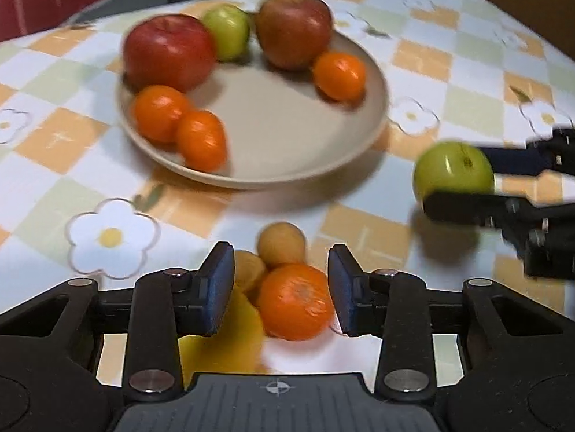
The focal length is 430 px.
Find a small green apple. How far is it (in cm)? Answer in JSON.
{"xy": [228, 22], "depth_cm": 32.7}
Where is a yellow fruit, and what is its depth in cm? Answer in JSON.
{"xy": [279, 244], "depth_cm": 21.4}
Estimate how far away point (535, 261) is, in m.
0.149
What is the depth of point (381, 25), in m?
0.424
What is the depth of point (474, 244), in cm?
24.6
